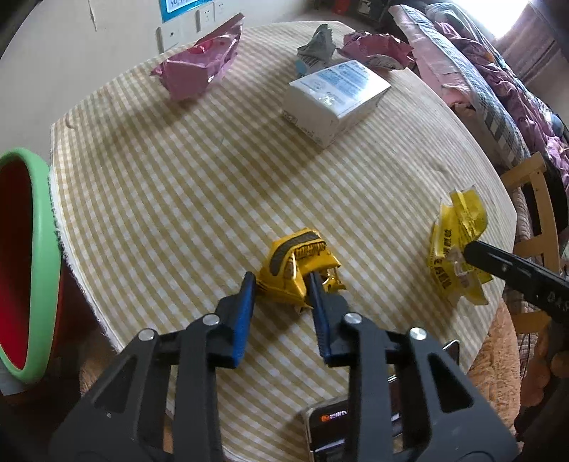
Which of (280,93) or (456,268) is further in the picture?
(280,93)

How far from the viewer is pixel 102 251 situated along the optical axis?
0.12 meters

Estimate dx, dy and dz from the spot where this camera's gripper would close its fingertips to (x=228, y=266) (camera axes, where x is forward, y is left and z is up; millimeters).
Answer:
(3, 35, 8)

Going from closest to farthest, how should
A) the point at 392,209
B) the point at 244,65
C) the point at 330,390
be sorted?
the point at 330,390 → the point at 392,209 → the point at 244,65

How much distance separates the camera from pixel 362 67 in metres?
0.18

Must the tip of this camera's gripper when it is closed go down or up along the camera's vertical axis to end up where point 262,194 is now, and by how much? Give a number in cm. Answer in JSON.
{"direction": "up", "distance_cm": 5.5}

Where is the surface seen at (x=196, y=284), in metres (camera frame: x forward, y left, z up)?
(0.127, 0.055, -0.038)

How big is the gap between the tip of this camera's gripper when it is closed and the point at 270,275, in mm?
24

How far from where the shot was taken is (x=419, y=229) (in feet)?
0.56

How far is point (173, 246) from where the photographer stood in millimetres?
130

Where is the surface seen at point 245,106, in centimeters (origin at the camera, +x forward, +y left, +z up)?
(17.6, 3.5, 10.7)

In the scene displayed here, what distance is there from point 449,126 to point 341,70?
21.8cm

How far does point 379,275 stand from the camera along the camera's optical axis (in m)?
0.15

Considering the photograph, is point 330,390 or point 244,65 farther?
point 244,65

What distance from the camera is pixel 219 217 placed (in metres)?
0.14

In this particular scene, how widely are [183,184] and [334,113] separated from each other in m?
0.12

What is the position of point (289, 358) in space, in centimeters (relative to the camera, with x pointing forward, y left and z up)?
(12.2, -0.4, -8.7)

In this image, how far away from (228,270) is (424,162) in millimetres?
224

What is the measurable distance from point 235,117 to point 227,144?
0.103 feet

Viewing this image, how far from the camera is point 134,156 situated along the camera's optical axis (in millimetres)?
143

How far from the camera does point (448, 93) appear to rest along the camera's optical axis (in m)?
0.33

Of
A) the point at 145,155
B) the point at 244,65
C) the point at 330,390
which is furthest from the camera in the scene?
the point at 244,65

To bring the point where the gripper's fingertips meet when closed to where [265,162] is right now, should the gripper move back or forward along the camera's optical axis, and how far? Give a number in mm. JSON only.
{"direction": "forward", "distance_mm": 30}

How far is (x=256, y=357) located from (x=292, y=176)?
130 millimetres

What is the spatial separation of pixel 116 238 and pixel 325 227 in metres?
0.15

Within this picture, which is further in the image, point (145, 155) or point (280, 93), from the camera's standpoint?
point (280, 93)

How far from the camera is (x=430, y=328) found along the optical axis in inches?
5.66
